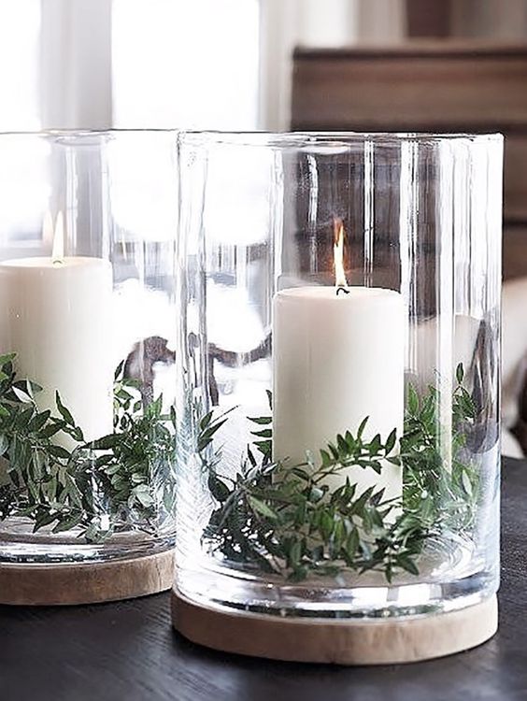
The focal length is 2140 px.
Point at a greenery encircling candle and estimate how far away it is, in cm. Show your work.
Position in the image: (344, 514)
Endpoints: (206, 528), (476, 469)
Size in the image = sqrt((476 - 206)**2 + (528 - 469)**2) = 276 px
True size ~ 15.2 cm
Depth = focal length * true size / size in the image = 2140 * 15.2 / 276 = 117.9 cm
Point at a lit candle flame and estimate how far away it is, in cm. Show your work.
Position in the image: (339, 256)
Endpoints: (336, 218), (337, 293)
Size in the image = sqrt((337 - 336)**2 + (293 - 218)**2) = 75 px
True size ~ 4.2 cm
Depth = focal length * true size / size in the image = 2140 * 4.2 / 75 = 119.8 cm
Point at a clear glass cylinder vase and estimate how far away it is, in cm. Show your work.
Position in the image: (340, 373)
Endpoints: (336, 616), (340, 134)
Size in the image = sqrt((340 - 336)**2 + (616 - 134)**2) = 482 px
True size ~ 27.0 cm
Depth = focal length * true size / size in the image = 2140 * 27.0 / 482 = 119.9 cm
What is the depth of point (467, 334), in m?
1.222
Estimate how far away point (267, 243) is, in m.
1.207
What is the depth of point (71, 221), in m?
1.329
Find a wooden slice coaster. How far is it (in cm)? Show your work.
Position in the image: (337, 633)
Endpoints: (175, 627), (491, 636)
Size in the image = sqrt((491 - 175)**2 + (636 - 627)**2) = 316 px
True size ~ 17.3 cm
Depth = focal length * true size / size in the image = 2140 * 17.3 / 316 = 117.2 cm
